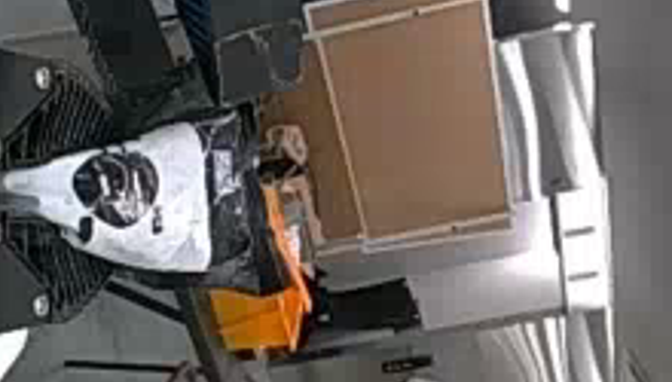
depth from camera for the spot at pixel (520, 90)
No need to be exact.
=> I'd estimate 4.3 m.
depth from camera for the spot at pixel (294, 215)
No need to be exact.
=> I'd estimate 1.7 m.
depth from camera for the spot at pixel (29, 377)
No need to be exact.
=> I'd estimate 2.0 m.
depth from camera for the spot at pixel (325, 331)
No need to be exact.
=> I'd estimate 4.9 m.
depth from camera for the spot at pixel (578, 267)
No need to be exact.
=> I'd estimate 4.8 m.
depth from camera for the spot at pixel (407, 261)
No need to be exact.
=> I'd estimate 5.0 m.
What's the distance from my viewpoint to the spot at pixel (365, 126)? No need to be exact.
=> 3.6 m, roughly.
